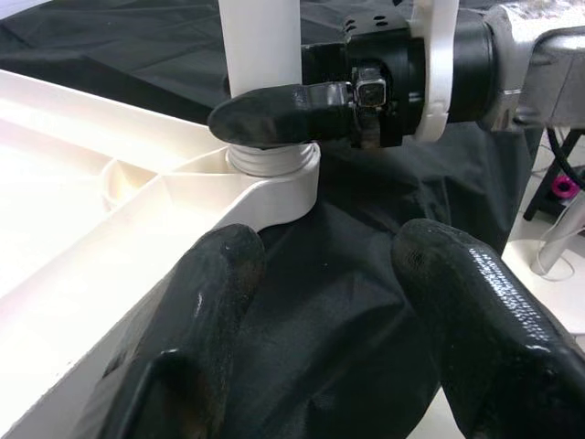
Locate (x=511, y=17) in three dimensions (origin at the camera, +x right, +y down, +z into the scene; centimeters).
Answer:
(8.8, -8.3, 15.3)

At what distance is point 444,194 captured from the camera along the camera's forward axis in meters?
0.244

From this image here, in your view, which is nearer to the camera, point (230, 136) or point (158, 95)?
point (230, 136)

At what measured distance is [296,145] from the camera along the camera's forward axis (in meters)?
0.184

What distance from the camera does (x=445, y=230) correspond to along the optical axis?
0.083 meters

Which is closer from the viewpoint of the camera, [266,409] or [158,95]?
[266,409]

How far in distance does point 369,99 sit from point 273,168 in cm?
5.7

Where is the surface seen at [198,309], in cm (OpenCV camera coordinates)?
(-1.6, 1.5, 6.2)

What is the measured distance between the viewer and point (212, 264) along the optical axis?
2.79 inches

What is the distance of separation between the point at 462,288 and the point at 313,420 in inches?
4.31

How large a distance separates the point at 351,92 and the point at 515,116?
80 millimetres

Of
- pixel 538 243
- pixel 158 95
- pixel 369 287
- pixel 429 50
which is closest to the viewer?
pixel 429 50

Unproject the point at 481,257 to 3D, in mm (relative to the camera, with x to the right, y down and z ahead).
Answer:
(35, 7, 70)

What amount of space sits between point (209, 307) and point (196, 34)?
1.428 ft

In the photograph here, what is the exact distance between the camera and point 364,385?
0.539ft

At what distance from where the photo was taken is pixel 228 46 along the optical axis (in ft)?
0.521

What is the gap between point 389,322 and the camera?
0.600ft

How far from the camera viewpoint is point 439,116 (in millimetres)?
161

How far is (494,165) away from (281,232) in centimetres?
16.9

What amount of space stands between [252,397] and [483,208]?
0.195 m

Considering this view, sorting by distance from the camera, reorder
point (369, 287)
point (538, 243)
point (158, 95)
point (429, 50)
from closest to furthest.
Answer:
point (429, 50)
point (369, 287)
point (158, 95)
point (538, 243)

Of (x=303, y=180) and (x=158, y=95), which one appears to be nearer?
(x=303, y=180)

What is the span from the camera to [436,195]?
24.1cm
